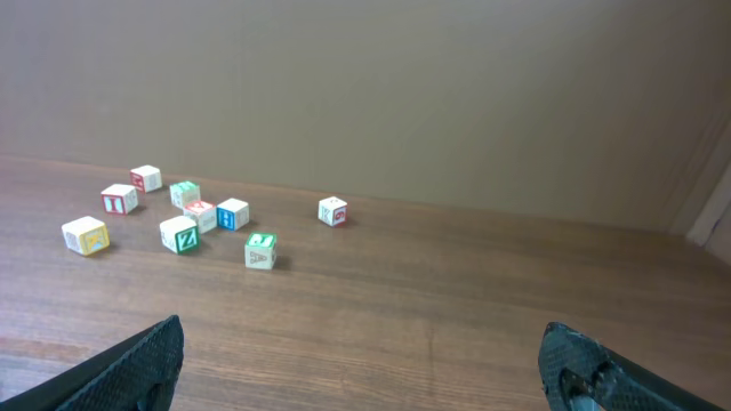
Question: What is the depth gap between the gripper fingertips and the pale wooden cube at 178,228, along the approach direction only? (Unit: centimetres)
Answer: around 30.6 cm

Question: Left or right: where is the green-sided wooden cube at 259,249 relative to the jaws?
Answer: left

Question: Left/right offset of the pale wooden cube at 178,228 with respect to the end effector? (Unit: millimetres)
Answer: left by 216 mm

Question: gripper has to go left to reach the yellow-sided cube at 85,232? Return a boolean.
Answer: true

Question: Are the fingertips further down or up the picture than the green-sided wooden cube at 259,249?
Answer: down

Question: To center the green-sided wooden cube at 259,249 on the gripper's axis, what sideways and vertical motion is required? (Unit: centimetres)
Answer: left by 11.7 cm; down by 14.8 cm

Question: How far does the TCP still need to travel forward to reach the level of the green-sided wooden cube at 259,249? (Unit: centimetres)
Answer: around 28.5 cm

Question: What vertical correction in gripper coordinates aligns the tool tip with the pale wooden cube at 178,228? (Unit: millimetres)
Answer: down by 133 mm

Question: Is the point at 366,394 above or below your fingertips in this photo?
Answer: below

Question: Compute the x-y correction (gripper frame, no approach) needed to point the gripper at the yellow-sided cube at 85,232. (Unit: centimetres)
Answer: left by 30.7 cm; down by 12.5 cm

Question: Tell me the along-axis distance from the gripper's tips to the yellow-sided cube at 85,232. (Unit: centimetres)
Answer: around 28.1 cm

